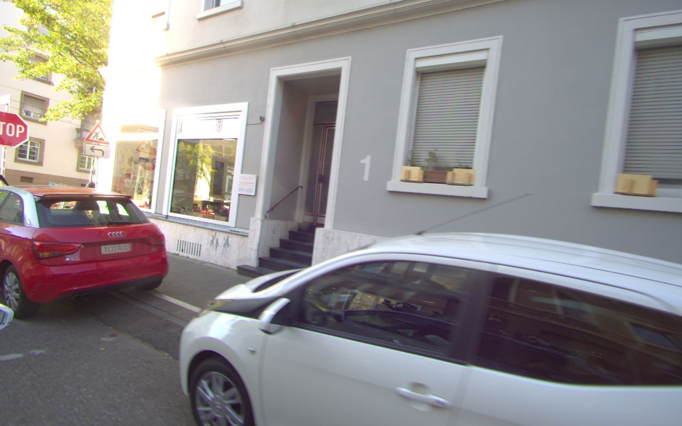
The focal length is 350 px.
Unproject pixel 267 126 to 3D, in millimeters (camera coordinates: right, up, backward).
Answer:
(-1474, 1825, -6911)

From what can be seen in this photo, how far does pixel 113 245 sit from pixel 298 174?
13.5 ft

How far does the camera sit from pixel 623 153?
407 cm

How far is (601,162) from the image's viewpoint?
411 cm

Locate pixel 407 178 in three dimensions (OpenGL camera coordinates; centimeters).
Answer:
(99, 65, -535)

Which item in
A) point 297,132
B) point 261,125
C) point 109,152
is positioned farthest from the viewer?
point 109,152

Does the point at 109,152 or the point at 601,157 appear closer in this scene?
the point at 601,157

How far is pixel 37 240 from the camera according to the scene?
379 centimetres

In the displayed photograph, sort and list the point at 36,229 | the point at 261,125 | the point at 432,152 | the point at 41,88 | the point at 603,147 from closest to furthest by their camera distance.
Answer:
the point at 36,229
the point at 603,147
the point at 432,152
the point at 261,125
the point at 41,88

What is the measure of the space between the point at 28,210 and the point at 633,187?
22.6 feet

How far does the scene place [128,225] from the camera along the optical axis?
4.51 metres

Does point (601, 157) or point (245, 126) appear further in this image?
point (245, 126)

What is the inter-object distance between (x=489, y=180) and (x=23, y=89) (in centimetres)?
3538

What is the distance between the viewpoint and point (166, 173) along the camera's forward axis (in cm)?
856

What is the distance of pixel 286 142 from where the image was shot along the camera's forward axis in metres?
7.23

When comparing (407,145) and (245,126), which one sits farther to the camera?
(245,126)

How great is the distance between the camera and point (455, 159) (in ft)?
16.8

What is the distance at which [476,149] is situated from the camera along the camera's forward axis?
16.4ft

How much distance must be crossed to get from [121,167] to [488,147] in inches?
1684

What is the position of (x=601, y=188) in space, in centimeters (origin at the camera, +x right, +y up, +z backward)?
(306, 39, -413)

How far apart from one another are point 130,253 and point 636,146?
6.23 m

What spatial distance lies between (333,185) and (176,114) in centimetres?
488

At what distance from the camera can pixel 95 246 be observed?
404 centimetres
